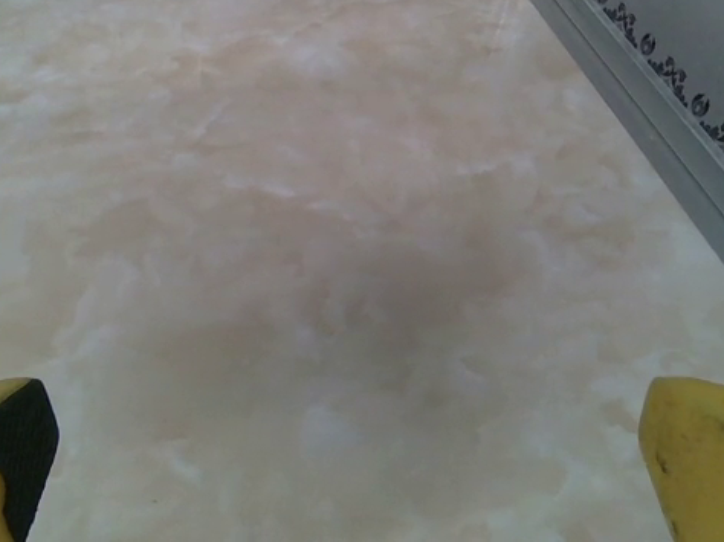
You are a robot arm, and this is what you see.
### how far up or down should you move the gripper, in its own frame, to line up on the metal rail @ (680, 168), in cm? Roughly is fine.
6 cm down.

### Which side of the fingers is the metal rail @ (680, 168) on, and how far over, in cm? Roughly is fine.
17 cm right.

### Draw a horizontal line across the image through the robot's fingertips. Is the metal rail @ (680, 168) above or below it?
Above.

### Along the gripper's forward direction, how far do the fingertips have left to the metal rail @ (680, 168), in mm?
212 mm.

